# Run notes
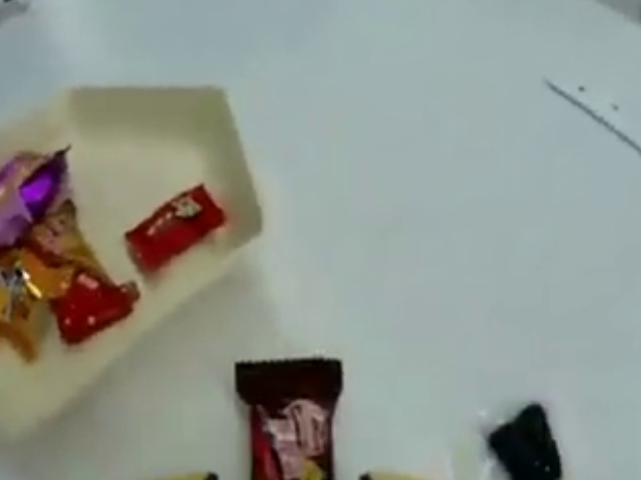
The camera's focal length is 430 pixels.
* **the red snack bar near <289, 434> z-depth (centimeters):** 11
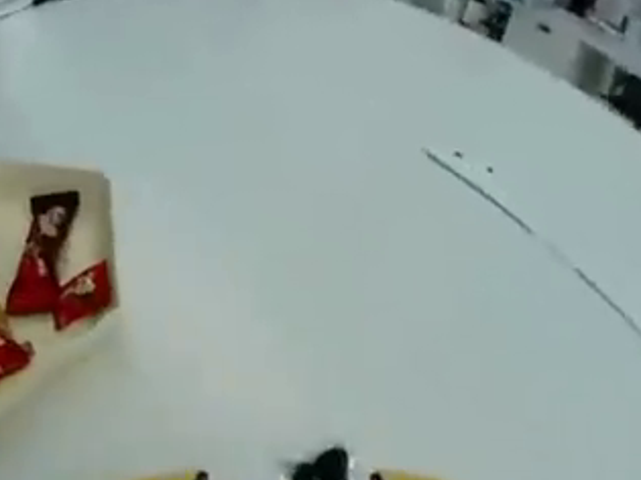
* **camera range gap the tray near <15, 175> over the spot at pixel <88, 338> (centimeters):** 6
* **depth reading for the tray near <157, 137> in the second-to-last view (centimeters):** 24
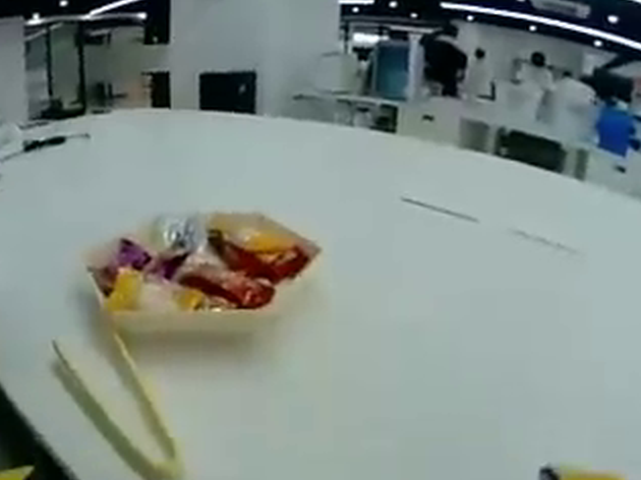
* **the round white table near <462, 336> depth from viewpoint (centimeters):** 33
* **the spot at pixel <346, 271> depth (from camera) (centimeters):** 42
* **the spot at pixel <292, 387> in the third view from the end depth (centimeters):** 12
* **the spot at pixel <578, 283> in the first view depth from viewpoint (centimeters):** 18
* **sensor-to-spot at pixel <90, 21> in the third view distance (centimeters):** 502
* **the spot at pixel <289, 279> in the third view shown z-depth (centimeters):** 38
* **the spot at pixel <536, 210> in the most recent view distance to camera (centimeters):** 68
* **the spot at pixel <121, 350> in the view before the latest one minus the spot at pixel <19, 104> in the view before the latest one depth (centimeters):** -18
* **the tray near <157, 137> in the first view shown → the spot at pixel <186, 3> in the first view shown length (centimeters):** 31
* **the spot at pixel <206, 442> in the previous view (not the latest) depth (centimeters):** 18
